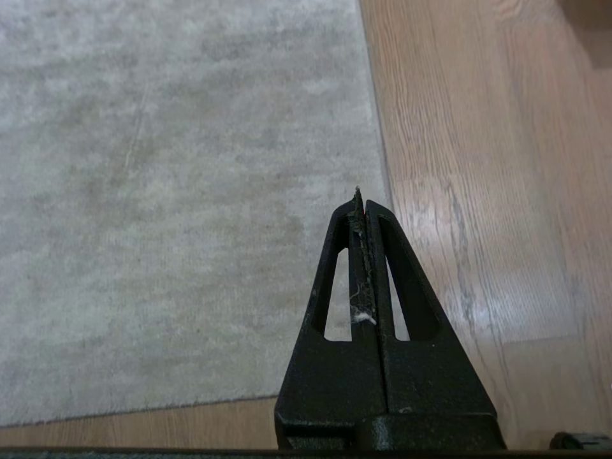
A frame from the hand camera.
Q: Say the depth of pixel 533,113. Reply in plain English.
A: Pixel 533,113 is at a depth of 0.740 metres.
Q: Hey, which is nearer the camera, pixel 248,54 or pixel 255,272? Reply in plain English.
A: Of pixel 248,54 and pixel 255,272, nearest the camera position is pixel 255,272.
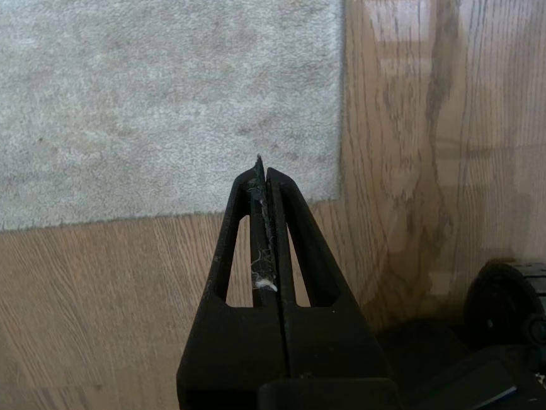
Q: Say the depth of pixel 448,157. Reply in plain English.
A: Pixel 448,157 is at a depth of 0.492 metres.
